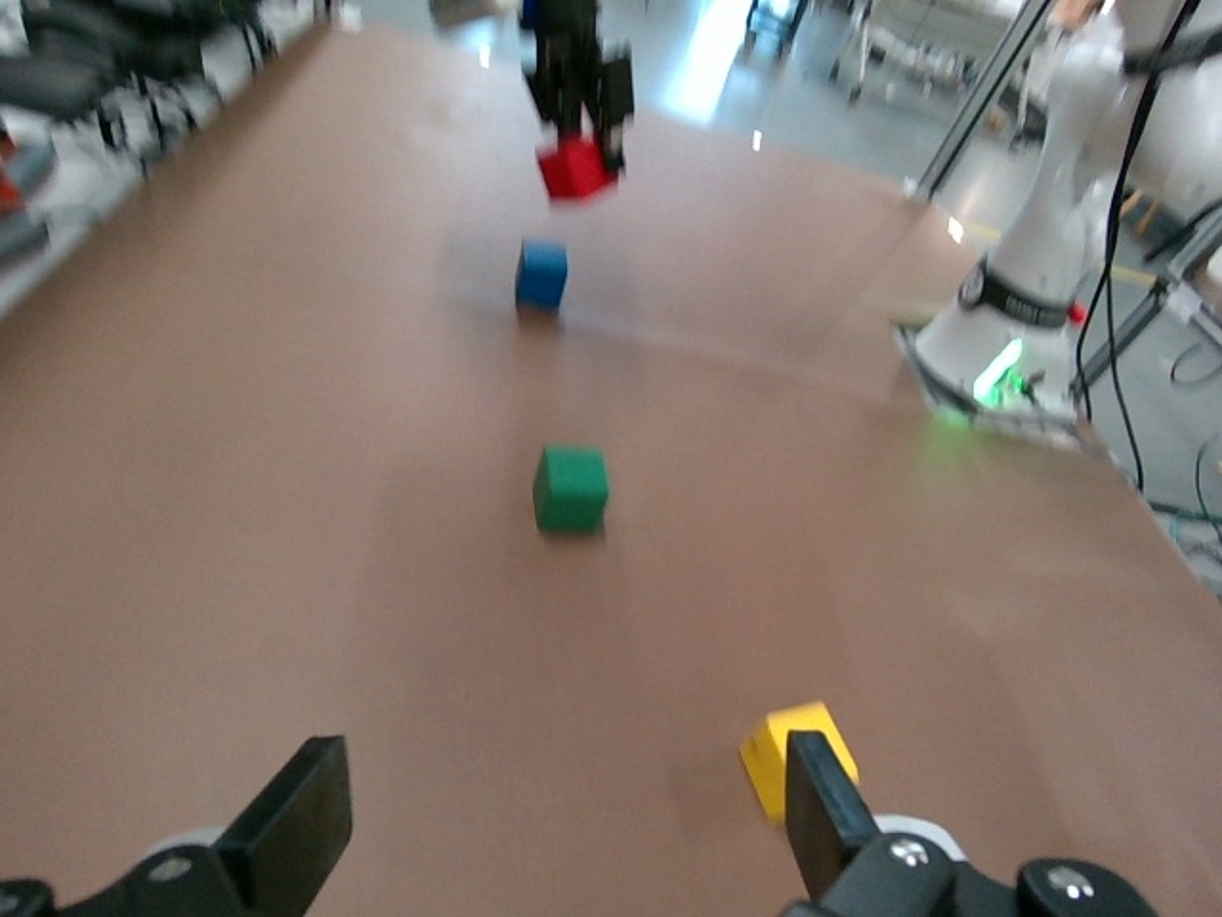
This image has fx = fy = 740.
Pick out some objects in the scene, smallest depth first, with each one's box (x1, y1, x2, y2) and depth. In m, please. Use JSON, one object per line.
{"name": "green cube", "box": [533, 445, 609, 533], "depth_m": 0.584}
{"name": "blue cube", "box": [516, 241, 567, 311], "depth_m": 0.787}

